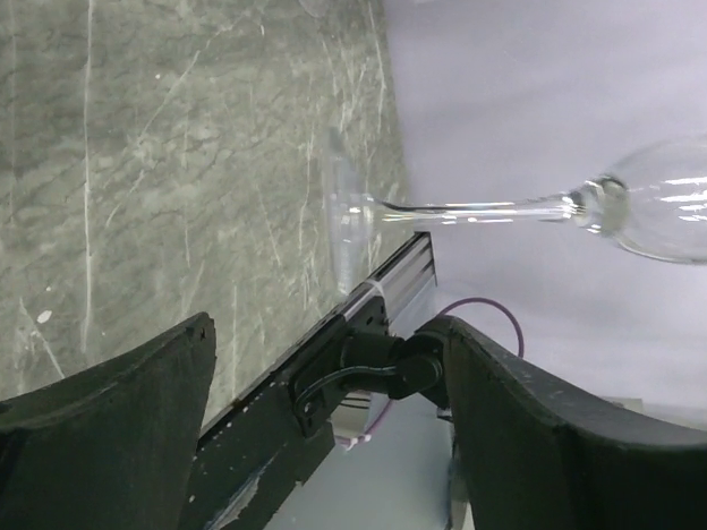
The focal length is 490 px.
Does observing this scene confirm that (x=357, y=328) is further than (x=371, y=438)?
No

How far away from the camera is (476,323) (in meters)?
0.788

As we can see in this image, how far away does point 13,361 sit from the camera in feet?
0.832

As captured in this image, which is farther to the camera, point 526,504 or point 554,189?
point 554,189

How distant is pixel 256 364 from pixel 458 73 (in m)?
0.470

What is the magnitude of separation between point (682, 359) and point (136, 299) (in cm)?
69.0

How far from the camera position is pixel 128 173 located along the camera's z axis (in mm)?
310

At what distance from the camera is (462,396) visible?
0.395 feet

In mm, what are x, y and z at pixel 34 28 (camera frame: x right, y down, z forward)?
(-171, -127, 258)

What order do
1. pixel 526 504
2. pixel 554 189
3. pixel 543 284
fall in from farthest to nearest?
pixel 543 284, pixel 554 189, pixel 526 504

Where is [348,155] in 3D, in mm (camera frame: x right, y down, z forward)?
(-6, -123, 550)

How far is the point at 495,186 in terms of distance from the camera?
69.1cm

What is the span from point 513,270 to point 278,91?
0.450 metres

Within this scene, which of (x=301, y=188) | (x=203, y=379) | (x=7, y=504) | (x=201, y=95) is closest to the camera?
(x=7, y=504)

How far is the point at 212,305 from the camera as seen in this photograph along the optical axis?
0.377 metres

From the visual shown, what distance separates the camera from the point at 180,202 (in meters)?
0.348

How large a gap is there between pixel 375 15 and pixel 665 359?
0.600 m

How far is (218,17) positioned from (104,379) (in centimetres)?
35.8

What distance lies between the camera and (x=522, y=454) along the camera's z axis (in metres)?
0.080

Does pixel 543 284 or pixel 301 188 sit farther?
pixel 543 284

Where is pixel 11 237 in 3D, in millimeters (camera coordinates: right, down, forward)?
(-179, -15, 252)

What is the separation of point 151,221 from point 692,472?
1.085 ft

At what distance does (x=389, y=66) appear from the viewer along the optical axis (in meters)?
0.639
